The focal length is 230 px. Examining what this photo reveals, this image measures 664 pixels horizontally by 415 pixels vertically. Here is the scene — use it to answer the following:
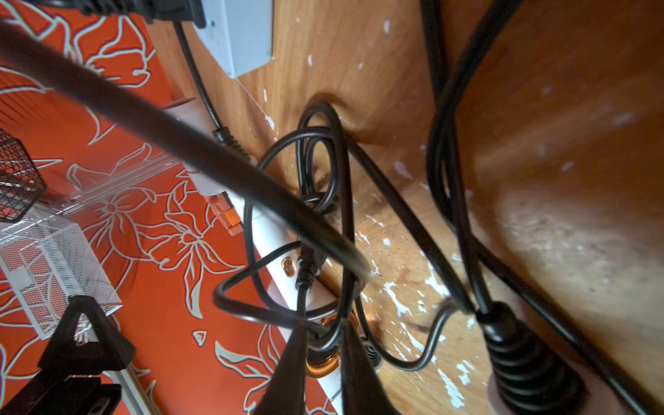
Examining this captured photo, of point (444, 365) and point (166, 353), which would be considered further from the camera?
point (166, 353)

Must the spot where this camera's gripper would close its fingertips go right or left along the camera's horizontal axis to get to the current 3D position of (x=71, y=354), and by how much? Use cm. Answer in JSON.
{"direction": "left", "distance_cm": 23.9}

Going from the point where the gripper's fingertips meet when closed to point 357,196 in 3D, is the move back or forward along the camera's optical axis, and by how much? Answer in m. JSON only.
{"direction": "forward", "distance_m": 0.045}

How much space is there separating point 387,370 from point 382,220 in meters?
0.231

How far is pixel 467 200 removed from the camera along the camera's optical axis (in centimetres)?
8.4

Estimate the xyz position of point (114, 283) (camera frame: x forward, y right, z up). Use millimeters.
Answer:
(628, -568, -204)

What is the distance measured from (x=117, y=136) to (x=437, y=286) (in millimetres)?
764

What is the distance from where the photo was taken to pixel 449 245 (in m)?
0.100

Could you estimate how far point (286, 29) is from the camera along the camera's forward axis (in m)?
0.116

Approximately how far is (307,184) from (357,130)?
6.6cm

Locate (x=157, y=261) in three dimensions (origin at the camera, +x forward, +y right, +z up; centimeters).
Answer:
(66.7, -47.9, -16.0)

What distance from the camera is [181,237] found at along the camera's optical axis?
0.699m

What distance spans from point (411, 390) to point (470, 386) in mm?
123

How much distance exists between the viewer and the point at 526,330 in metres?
0.076

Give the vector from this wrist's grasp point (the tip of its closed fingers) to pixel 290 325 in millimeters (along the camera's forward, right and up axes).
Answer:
(14, -17, -3)

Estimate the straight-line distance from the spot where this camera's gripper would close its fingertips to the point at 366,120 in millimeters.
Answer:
87

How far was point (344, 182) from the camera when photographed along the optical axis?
0.331 feet

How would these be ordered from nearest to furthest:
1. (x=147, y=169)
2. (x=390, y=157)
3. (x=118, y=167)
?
(x=390, y=157) < (x=118, y=167) < (x=147, y=169)

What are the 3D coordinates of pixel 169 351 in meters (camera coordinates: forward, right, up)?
(0.619, -0.413, -0.371)

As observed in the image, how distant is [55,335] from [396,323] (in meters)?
0.311

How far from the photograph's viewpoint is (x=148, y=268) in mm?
658

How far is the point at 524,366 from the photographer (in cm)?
7.4

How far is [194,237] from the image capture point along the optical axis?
70.8 centimetres

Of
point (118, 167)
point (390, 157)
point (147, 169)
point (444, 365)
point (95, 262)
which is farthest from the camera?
point (147, 169)

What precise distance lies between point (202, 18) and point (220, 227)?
27.37 inches

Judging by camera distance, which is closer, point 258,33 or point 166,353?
point 258,33

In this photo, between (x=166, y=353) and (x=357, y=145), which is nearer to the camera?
(x=357, y=145)
